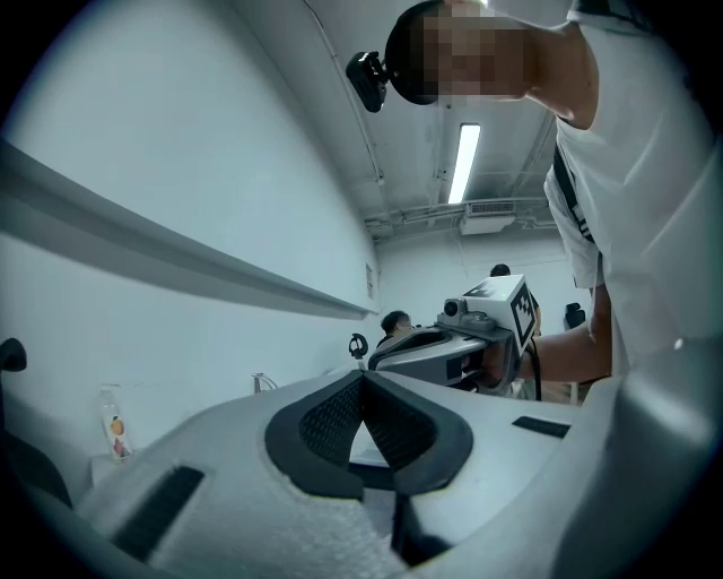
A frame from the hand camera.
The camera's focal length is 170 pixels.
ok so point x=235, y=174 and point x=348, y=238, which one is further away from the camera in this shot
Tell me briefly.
Point x=348, y=238 is further away.
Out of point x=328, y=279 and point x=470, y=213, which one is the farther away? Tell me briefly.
Point x=470, y=213, I'd say.
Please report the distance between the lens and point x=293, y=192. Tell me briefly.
Close to 1.03m.
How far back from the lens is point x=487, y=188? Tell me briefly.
Estimated at 2.41m.
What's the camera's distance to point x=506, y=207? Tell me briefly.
Maybe 2.24m.
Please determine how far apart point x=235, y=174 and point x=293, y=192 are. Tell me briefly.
Straight line: 0.47m.
